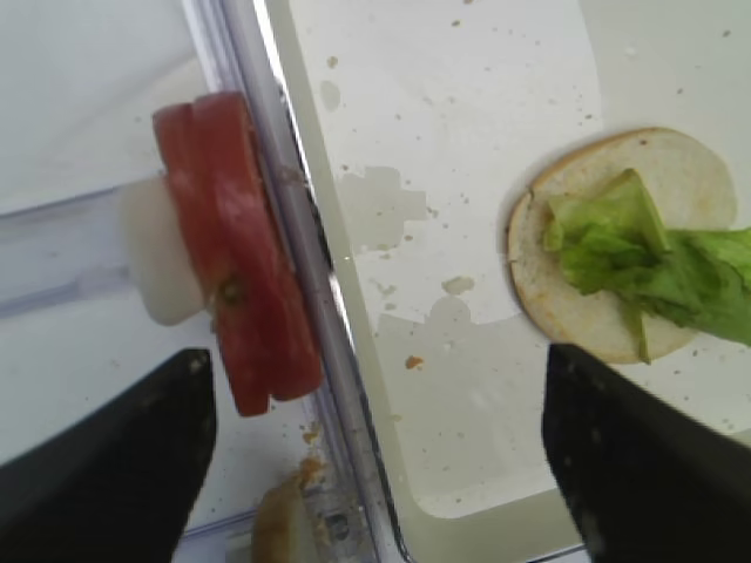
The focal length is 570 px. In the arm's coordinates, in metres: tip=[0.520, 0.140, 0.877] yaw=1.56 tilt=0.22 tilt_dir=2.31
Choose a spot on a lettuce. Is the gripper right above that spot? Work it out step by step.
Lettuce: pixel (684, 276)
Where the gripper would land: (335, 273)
Offset right in the picture ≈ 0.107 m
Offset up in the picture ≈ 0.006 m
Picture right, in the arm's axes = (cos(yaw), sin(yaw)) = (cos(1.56), sin(1.56)) = (0.011, 1.000)
Picture up, in the arm's axes = (-sin(yaw), cos(yaw)) = (-1.000, 0.011)
Move = offset right × picture right + offset up × picture up = 0.107 × (0.011, 1.000) + 0.006 × (-1.000, 0.011) = (-0.005, 0.107) m
Target = tip + move = (0.520, 0.140) + (-0.005, 0.107) = (0.515, 0.247) m
Distance to move = √((-0.005)² + 0.107²) = 0.107 m
Lined up (within 0.02 m)? 0.107 ≥ 0.02, so no
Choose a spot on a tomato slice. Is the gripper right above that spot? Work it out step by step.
Tomato slice: pixel (288, 360)
Where the gripper would land: (335, 273)
Offset right in the picture ≈ -0.019 m
Offset up in the picture ≈ -0.010 m
Picture right, in the arm's axes = (cos(yaw), sin(yaw)) = (cos(1.56), sin(1.56)) = (0.011, 1.000)
Picture up, in the arm's axes = (-sin(yaw), cos(yaw)) = (-1.000, 0.011)
Move = offset right × picture right + offset up × picture up = -0.019 × (0.011, 1.000) + (-0.010) × (-1.000, 0.011) = (0.010, -0.019) m
Target = tip + move = (0.520, 0.140) + (0.010, -0.019) = (0.530, 0.121) m
Distance to move = √(0.010² + (-0.019)²) = 0.021 m
Lined up (within 0.02 m)? 0.021 ≥ 0.02, so no
